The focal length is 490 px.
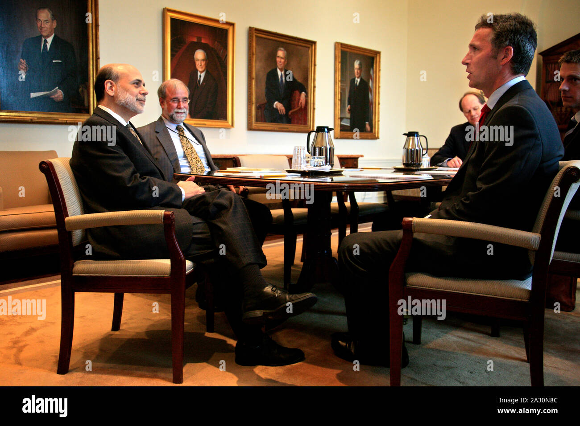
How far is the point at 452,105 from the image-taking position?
7.54 metres

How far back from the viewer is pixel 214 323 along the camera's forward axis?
2.84m

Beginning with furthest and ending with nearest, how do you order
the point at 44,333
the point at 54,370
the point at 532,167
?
the point at 44,333, the point at 54,370, the point at 532,167

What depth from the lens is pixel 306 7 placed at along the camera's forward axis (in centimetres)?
662

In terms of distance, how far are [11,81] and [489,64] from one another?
13.3 feet

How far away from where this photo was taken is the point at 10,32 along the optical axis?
432cm

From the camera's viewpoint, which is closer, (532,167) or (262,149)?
(532,167)

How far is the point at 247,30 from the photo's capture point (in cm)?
596

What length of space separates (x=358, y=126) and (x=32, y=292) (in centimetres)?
527

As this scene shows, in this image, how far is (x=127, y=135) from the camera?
2373 mm

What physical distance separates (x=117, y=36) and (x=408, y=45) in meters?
5.02

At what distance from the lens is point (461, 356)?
8.01ft

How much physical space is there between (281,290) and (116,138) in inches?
41.6

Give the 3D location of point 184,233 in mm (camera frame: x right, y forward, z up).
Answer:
(-483, 2236, -93)

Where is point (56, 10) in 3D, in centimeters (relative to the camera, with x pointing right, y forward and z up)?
(-217, 455, 189)

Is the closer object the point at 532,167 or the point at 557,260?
the point at 532,167

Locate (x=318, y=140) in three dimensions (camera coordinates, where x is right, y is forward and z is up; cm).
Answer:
(17, 289, 43)

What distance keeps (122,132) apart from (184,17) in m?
3.51

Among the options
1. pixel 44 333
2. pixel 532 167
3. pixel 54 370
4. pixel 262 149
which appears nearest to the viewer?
pixel 532 167

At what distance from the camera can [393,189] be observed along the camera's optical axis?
8.07 feet

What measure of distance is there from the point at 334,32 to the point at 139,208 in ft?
18.1

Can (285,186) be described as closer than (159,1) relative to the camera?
Yes

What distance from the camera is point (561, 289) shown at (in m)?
3.20
